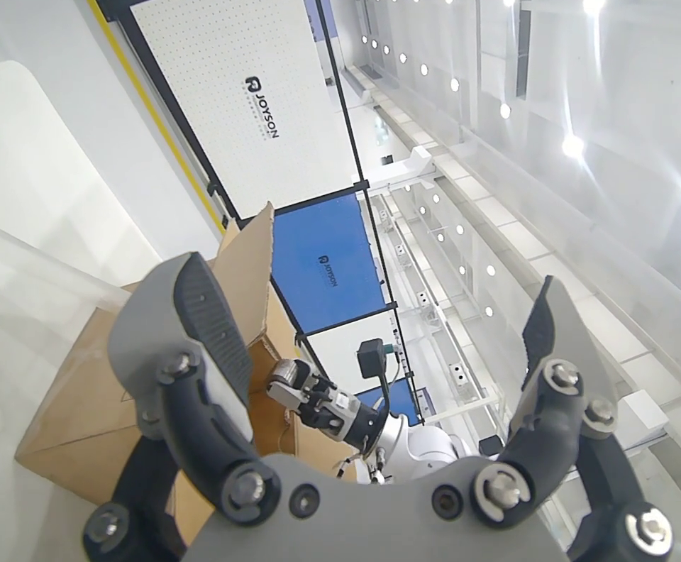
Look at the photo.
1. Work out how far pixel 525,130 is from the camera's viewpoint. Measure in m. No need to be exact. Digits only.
5.3
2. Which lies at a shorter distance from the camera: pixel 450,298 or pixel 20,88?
pixel 20,88
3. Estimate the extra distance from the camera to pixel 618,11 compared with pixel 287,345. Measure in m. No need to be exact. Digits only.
2.5
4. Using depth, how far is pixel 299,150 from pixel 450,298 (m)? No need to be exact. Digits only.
5.7
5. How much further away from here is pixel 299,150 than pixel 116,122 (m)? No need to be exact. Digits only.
0.8
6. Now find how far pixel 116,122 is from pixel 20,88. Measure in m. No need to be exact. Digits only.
1.5
